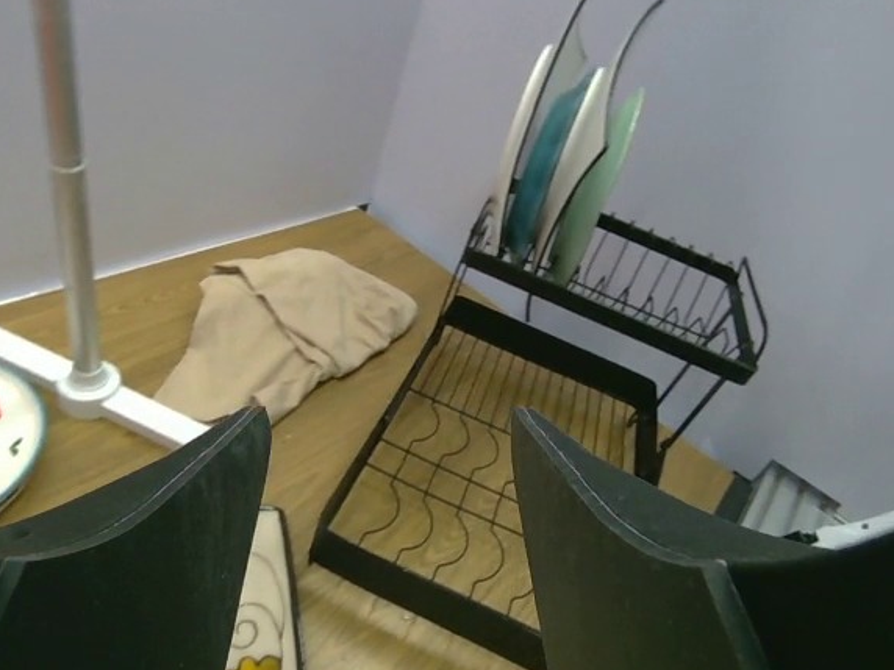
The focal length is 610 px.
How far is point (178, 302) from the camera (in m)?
0.75
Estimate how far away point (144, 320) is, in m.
0.71
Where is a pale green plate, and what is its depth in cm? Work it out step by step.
Location: (588, 202)
Edge pixels: (554, 279), (635, 93)
Size in the image = sqrt((635 - 554)**2 + (279 - 93)**2) = 203 px
True size ~ 16.4 cm
Distance = focal length * true size / size in the image = 610 * 16.4 / 203 = 49.3 cm
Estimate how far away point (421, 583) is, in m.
0.47
